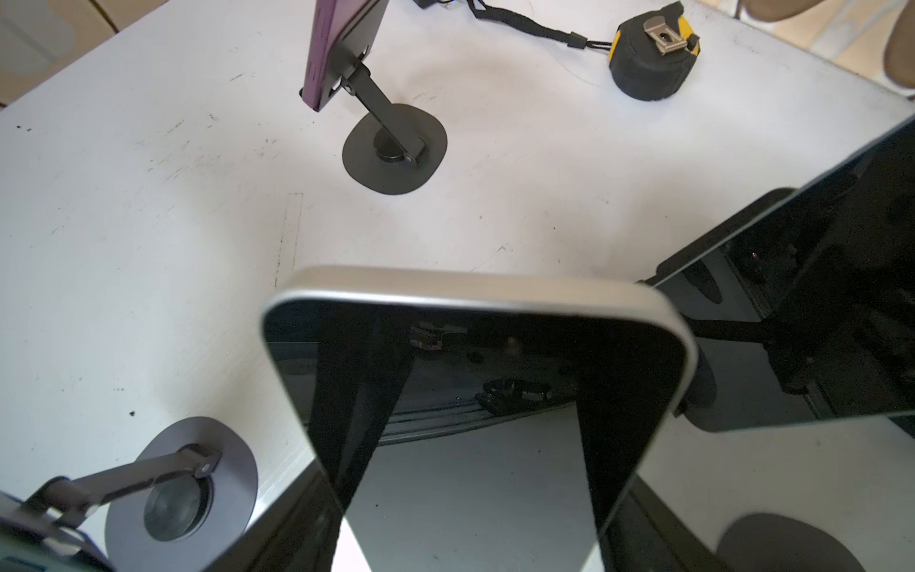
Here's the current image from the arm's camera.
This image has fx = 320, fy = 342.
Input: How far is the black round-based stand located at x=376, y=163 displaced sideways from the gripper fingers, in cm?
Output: The left/right gap between the gripper fingers and the black round-based stand located at x=376, y=163 measures 7.2 cm left.
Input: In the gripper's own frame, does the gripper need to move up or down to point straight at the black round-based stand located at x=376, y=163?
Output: For pointing at the black round-based stand located at x=376, y=163, the required vertical shift in the gripper's own frame is up.
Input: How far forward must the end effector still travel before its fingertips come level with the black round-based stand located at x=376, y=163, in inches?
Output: The black round-based stand located at x=376, y=163 lies ahead of the gripper tips, along the gripper axis, by 8.3 in.
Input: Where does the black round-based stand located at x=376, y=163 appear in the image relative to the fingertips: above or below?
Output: In the image, the black round-based stand located at x=376, y=163 is above the fingertips.
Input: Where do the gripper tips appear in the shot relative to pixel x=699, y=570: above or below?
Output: In the shot, the gripper tips are above pixel x=699, y=570.
